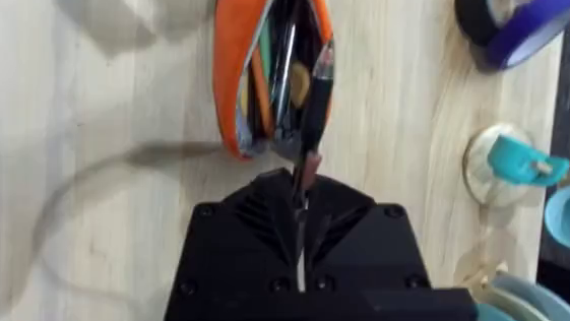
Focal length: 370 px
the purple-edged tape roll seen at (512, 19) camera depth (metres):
0.360
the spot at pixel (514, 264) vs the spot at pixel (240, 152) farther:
spot at pixel (514, 264)
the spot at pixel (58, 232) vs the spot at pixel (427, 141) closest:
spot at pixel (58, 232)
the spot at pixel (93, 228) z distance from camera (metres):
0.348
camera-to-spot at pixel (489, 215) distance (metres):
0.451
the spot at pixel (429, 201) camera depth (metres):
0.429
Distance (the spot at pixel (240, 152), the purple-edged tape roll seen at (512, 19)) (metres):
0.299
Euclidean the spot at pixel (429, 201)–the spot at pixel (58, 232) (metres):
0.382
